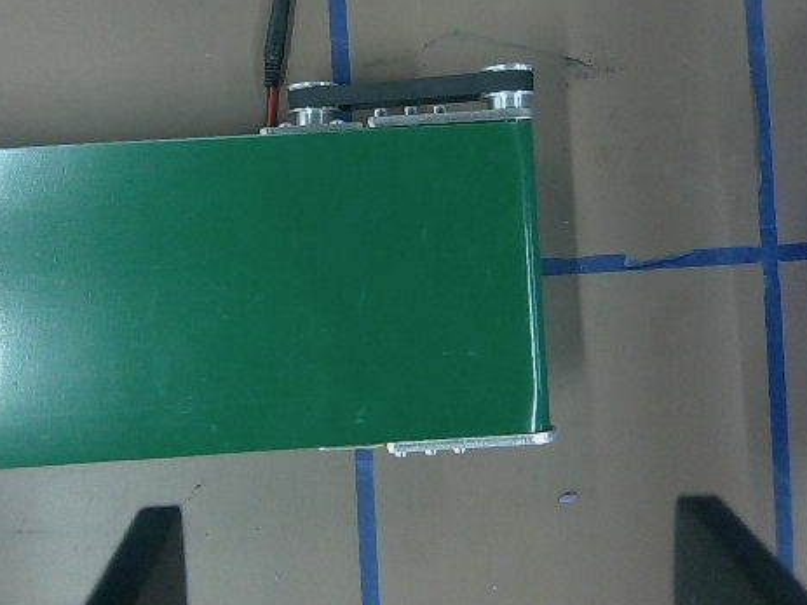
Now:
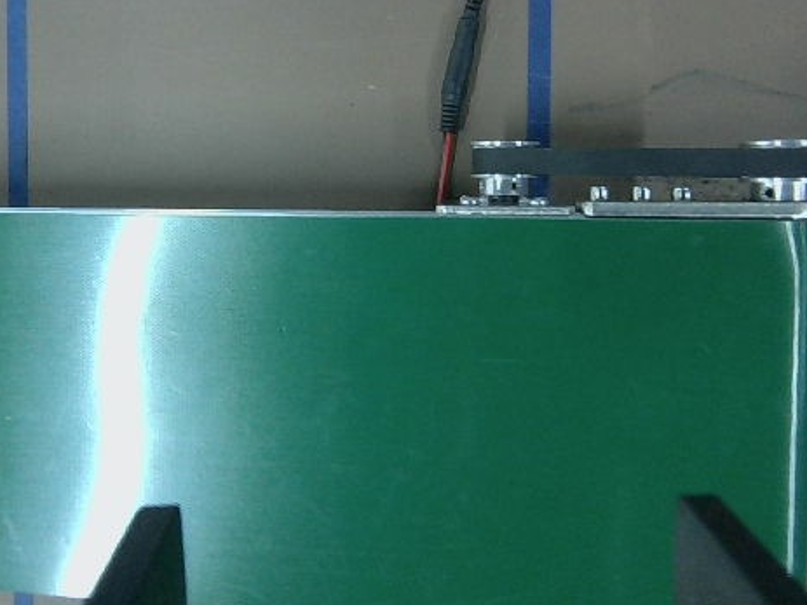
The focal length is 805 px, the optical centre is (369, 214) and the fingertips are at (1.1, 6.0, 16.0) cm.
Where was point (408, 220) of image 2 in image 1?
[238, 139]
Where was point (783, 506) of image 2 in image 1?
[528, 336]
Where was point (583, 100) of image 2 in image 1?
[373, 57]
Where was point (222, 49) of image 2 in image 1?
[82, 28]
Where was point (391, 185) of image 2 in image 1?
[228, 126]
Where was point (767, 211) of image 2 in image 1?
[497, 115]
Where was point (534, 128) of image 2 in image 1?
[337, 79]
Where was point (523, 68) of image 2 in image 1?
[326, 35]
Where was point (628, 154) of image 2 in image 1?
[399, 84]
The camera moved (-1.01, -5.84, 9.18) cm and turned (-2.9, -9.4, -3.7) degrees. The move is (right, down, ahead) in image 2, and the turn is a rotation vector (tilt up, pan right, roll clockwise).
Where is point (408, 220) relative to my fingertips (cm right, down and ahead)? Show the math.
In image 1: (238, 139)
Lens distortion: small
Without the rotation = (238, 139) rotated by (2.9, 9.4, 3.7) degrees = (377, 95)
Disparity in y = 95 − 220 = -125 px
Pixels from centre = 95 − 214 = -119 px
Depth = (focal length × move down − pixels from centre × move ahead) / disparity = (805 × (-5.84) − (-119) × 9.18) / (-125) = (-4701.2 − (-1092.42)) / (-125) = -3608.78 / (-125) = 28.9 cm
Right of the camera = (x − centre x) × depth / focal length = (408 − 369) × 28.9 / 805 = 1.4 cm
Down from the camera = (y − centre y) × depth / focal length = (220 − 214) × 28.9 / 805 = 0.2 cm
Offset = (right, down, depth) − fingertips = (1.4, 0.2, 28.9) − (1.1, 6.0, 16.0) = (0.3, -5.8, 12.9) cm
Between the fingers? no
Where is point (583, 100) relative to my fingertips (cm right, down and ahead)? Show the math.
In image 1: (373, 57)
Lens distortion: small
Without the rotation = (373, 57) rotated by (2.9, 9.4, 3.7) degrees = (519, 16)
Disparity in y = 16 − 100 = -84 px
Pixels from centre = 16 − 214 = -198 px
Depth = (focal length × move down − pixels from centre × move ahead) / disparity = (805 × (-5.84) − (-198) × 9.18) / (-84) = (-4701.2 − (-1817.64)) / (-84) = -2883.56 / (-84) = 34.3 cm
Right of the camera = (x − centre x) × depth / focal length = (583 − 369) × 34.3 / 805 = 9.1 cm
Down from the camera = (y − centre y) × depth / focal length = (100 − 214) × 34.3 / 805 = -4.9 cm
Offset = (right, down, depth) − fingertips = (9.1, -4.9, 34.3) − (1.1, 6.0, 16.0) = (8.0, -10.9, 18.3) cm
Between the fingers? no
